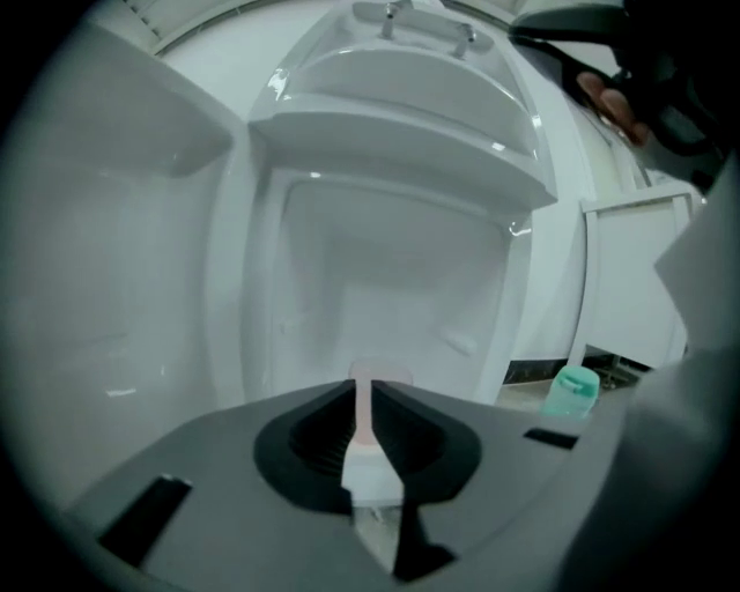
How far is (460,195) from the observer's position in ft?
0.452

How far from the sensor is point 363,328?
0.327 m

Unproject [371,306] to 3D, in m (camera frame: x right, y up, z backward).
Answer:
(0.004, -0.021, -0.322)

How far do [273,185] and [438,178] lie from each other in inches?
5.64

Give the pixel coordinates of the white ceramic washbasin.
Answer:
(405, 104)

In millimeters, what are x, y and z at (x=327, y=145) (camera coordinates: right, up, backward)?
(-33, 118, -110)

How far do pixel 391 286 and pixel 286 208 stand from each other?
219 mm

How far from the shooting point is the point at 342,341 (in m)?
0.325

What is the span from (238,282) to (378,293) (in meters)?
0.232

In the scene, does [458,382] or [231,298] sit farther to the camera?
[458,382]

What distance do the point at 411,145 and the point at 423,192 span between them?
4.4 centimetres

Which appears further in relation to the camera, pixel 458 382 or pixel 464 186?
pixel 458 382

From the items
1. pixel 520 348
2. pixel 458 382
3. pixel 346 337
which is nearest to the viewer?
pixel 458 382

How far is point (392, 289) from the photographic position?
1.043ft

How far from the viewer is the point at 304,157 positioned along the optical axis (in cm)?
12.0

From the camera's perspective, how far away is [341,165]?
0.125 m

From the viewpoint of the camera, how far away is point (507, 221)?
0.145 m

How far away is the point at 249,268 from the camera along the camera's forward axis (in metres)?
0.127
